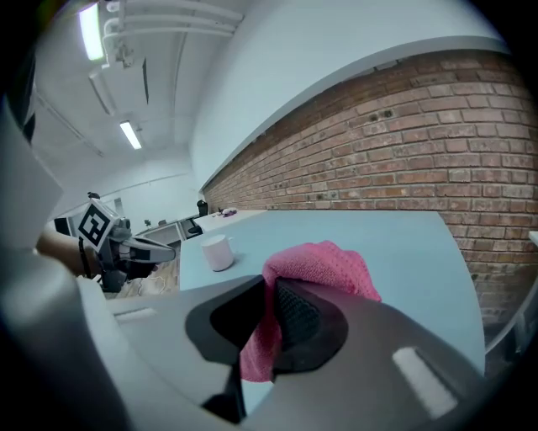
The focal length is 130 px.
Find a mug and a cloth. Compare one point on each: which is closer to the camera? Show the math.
Mug: pixel (219, 252), depth ≈ 35.1 cm
Cloth: pixel (319, 272), depth ≈ 9.0 cm
Compare the depths: 9.0 < 35.1
Closer to the camera: cloth
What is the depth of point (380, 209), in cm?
50.0
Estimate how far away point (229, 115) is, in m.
1.048
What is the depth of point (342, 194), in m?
0.639
